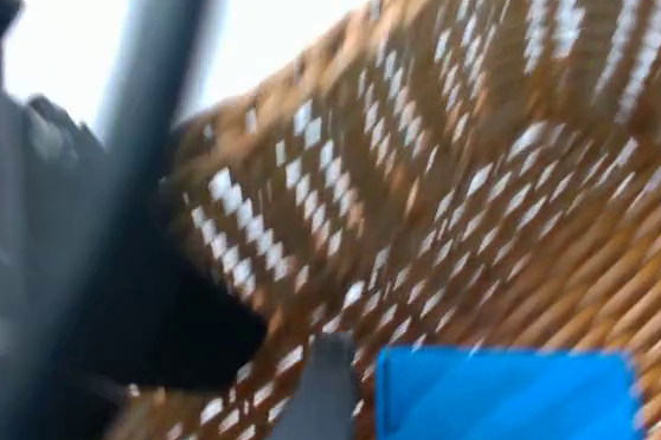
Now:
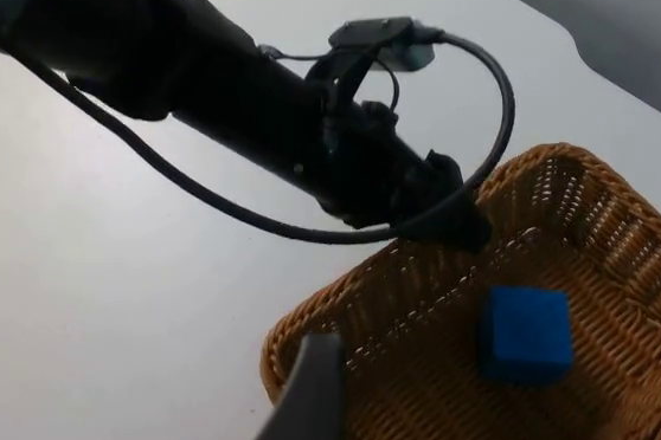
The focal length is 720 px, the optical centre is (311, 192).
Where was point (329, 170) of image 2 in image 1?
moved
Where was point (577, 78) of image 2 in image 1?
out of view
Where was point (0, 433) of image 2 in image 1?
out of view
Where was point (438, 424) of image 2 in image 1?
out of view
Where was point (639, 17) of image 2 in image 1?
out of view
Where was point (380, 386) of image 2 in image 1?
out of view
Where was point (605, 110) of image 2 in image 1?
out of view
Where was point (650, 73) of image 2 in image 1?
out of view
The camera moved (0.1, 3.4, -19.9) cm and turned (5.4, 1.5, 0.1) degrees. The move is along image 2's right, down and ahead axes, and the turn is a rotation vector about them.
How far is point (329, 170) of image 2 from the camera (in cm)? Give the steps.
In image 1: it moved, so can't triangulate
Depth by eye ≈ 39.0 cm
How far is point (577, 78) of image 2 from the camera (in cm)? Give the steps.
In image 1: out of view, so can't triangulate
Depth by eye ≈ 67.3 cm
